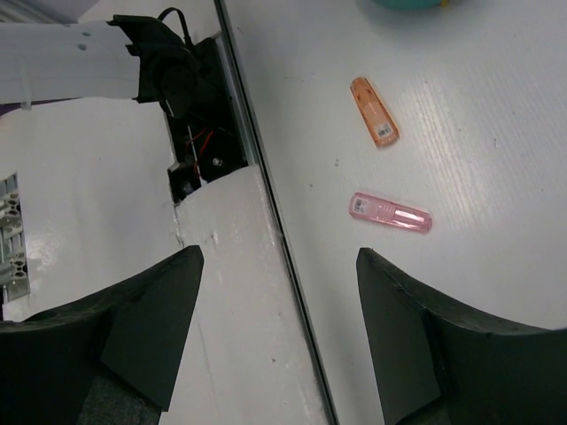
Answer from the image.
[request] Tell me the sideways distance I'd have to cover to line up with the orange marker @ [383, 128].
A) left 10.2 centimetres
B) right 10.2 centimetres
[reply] B)
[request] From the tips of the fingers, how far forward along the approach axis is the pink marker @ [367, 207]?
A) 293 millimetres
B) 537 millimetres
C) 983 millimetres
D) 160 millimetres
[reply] D)
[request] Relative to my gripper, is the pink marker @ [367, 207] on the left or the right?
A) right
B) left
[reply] A)
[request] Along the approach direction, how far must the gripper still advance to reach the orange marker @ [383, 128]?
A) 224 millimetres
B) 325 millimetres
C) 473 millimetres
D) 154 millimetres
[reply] A)
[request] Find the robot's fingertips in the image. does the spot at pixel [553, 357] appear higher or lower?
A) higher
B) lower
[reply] B)
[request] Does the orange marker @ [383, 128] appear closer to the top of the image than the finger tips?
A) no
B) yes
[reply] B)
